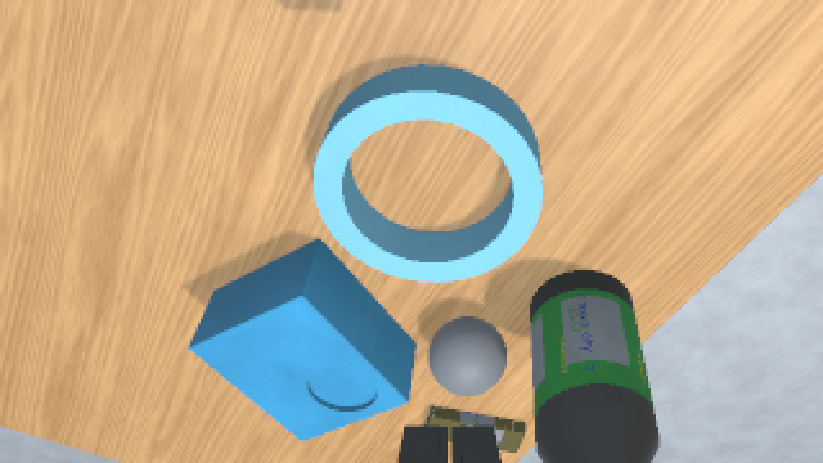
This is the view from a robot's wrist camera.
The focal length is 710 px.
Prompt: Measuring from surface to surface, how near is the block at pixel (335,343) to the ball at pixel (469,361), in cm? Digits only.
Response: 1.2

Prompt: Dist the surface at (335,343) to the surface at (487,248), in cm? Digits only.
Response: 8.9

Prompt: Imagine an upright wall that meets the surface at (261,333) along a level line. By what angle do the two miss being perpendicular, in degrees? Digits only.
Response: 1

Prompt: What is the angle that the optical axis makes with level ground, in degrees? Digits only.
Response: 52

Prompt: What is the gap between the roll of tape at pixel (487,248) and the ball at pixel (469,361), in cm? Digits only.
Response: 3.5

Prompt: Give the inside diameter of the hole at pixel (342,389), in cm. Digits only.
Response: 3.7

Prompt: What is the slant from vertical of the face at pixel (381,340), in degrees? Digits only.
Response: 0

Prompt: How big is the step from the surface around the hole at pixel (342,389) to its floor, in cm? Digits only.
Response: 0.3

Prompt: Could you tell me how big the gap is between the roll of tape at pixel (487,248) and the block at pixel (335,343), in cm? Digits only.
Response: 2.3

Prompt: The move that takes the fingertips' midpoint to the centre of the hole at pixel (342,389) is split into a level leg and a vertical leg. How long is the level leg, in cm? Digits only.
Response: 16.9

